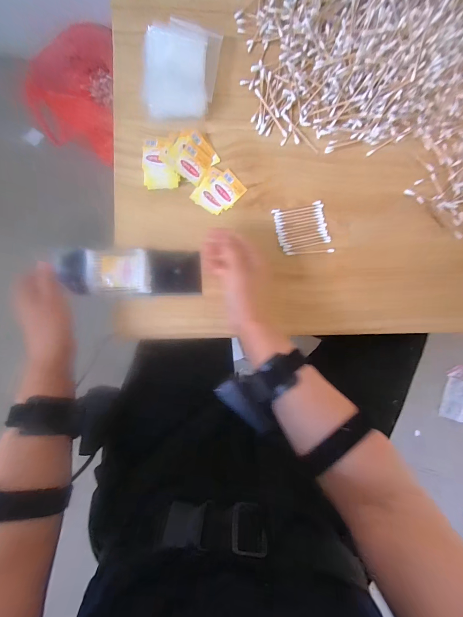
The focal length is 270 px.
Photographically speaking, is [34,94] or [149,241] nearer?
[149,241]

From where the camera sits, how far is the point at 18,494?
0.24m

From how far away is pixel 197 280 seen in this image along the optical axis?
368 millimetres

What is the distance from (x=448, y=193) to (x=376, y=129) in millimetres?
148

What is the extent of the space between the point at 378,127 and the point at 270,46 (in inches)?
7.47

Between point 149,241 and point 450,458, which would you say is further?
point 450,458

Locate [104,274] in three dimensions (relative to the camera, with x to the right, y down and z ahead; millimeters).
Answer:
(-161, -43, 342)

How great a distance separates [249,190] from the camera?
0.38 metres

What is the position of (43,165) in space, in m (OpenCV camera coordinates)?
(-0.674, -0.514, 0.971)

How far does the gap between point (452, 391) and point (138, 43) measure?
1.31 metres

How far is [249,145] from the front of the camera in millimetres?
378

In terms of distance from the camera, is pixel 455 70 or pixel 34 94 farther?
pixel 34 94

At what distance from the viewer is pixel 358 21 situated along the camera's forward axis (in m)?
0.37

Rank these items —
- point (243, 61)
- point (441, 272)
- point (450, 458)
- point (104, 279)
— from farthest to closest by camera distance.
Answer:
point (450, 458) > point (441, 272) > point (243, 61) > point (104, 279)

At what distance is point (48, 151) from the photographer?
95.5 cm

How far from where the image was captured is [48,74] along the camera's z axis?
2.335ft

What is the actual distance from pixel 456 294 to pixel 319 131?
1.100 feet

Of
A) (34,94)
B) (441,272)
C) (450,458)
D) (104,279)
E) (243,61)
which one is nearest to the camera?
(104,279)

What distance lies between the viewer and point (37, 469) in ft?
0.85

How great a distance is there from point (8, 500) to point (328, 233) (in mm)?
458

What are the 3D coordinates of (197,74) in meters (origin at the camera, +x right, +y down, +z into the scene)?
(-0.044, -0.308, 0.356)

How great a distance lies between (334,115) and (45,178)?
3.537 feet

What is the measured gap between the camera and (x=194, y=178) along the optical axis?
36.4cm
